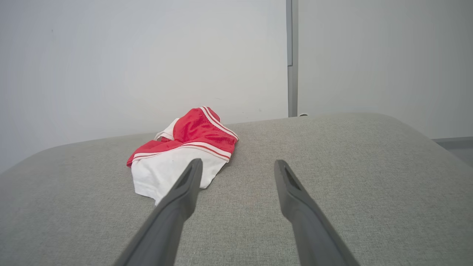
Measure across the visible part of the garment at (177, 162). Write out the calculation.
Real span ≈ 18.5 cm
Edges: (138, 194), (225, 126)
Span in pixels = √((225 − 138)² + (194 − 126)²) = 110 px
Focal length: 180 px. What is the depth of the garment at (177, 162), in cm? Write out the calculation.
Depth = focal length × real span ÷ span in pixels = 180 × 18.5 ÷ 110 = 30.3 cm
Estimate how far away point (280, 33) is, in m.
0.549
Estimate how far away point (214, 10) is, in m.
0.530
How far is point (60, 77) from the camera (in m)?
0.638
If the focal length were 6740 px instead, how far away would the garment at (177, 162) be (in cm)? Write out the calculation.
Depth = focal length × real span ÷ span in pixels = 6740 × 18.5 ÷ 110 = 1133.5 cm
